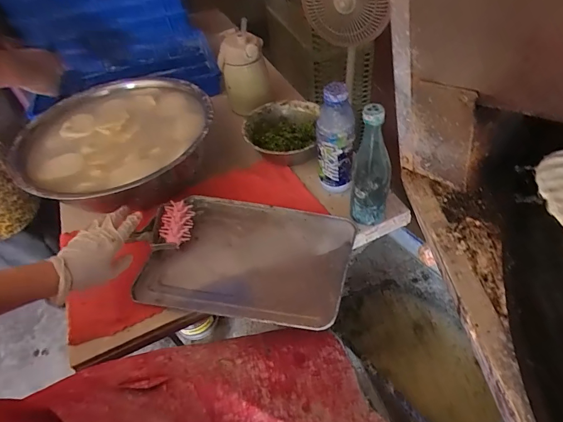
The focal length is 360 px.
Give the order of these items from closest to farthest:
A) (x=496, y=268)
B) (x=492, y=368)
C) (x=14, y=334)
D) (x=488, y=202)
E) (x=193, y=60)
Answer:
(x=492, y=368)
(x=496, y=268)
(x=488, y=202)
(x=193, y=60)
(x=14, y=334)

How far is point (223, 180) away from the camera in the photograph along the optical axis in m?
0.80

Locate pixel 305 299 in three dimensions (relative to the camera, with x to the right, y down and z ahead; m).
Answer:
(0.037, 0.134, 0.549)

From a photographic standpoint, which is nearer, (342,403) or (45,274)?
(45,274)

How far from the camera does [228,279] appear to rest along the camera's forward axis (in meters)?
0.61

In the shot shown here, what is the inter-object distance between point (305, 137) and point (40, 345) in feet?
4.43

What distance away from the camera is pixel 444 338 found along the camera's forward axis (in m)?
0.77

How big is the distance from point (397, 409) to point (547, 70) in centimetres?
61.0

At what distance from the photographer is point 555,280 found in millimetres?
367

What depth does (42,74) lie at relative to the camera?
2.898ft

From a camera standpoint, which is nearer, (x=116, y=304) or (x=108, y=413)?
(x=108, y=413)

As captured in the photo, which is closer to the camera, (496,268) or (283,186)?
(496,268)

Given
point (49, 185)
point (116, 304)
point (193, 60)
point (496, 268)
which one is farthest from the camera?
point (193, 60)

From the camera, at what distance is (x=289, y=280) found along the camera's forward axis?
58.1 centimetres

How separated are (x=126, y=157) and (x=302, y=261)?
1.287 feet

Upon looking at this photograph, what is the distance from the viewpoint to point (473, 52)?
0.46 m

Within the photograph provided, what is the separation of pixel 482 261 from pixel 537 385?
18.1cm

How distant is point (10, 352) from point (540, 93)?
1795 mm

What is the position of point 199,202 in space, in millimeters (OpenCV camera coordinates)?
(-161, -16, 731)

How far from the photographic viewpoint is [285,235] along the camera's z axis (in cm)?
65.8

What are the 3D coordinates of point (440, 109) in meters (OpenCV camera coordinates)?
(0.216, -0.137, 0.475)

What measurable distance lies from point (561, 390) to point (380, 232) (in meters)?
0.38

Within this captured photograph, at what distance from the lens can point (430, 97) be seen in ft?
1.56
